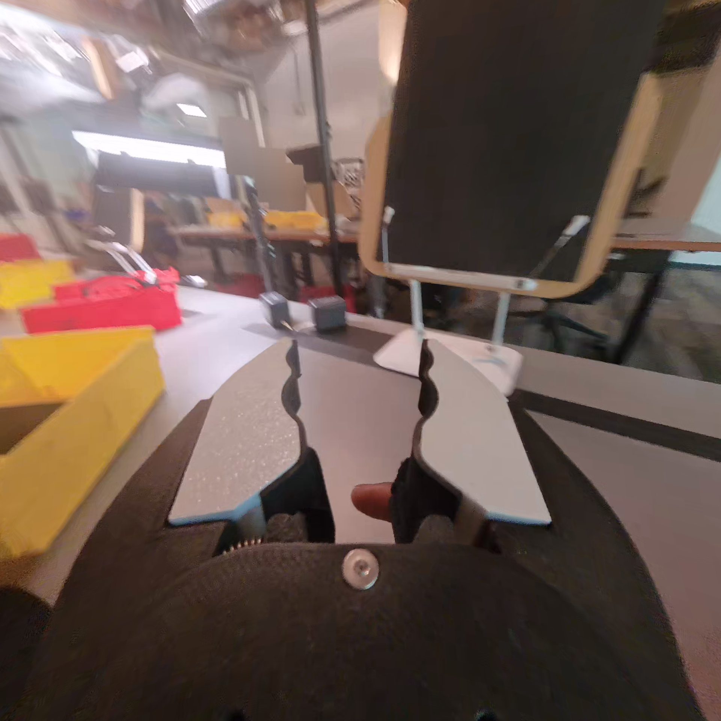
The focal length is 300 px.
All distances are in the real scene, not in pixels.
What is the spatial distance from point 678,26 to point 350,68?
4.485 m

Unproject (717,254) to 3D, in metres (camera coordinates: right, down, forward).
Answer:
(3.719, -1.108, 3.149)

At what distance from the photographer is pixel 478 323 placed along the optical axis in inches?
93.01

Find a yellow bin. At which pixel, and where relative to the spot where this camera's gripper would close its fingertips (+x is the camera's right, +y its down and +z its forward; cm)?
(78,413), offset (-28.9, 6.3, 16.6)

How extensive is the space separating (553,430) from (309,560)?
420mm

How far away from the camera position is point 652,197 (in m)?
3.940

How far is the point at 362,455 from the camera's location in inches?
14.17

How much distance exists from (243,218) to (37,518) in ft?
9.335

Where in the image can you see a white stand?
[481, 369]

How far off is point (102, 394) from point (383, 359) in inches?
15.53

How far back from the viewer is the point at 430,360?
11.2 centimetres

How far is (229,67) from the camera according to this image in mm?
4451

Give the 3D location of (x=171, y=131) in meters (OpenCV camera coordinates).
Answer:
(-0.393, -0.475, 0.627)

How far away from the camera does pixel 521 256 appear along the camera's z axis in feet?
1.263

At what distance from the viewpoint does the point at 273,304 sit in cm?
66.7

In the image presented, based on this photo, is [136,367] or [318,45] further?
[318,45]

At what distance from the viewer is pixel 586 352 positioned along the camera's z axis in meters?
1.918

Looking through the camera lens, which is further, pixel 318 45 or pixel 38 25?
pixel 38 25

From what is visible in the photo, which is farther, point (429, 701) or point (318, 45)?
point (318, 45)
